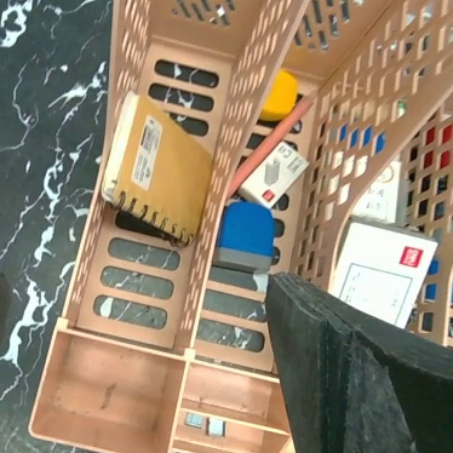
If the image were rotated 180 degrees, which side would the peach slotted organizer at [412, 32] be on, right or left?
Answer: left
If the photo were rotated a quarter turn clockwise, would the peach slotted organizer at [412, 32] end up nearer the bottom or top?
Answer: bottom
